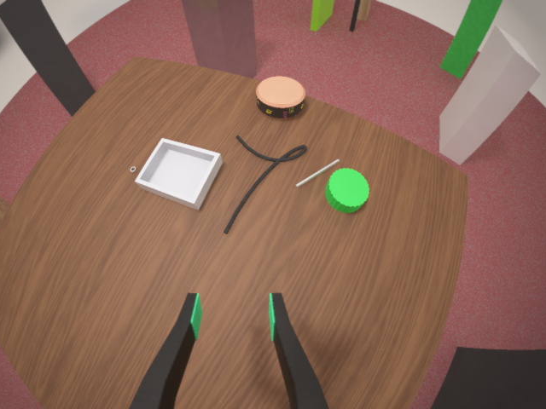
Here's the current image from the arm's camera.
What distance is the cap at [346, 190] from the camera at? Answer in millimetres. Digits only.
323
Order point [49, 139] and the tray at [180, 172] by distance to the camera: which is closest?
tray at [180, 172]
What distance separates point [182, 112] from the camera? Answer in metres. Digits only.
0.406
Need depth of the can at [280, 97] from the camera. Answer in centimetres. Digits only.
37.5
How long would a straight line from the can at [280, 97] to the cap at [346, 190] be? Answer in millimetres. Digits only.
186
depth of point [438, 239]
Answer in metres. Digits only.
0.322
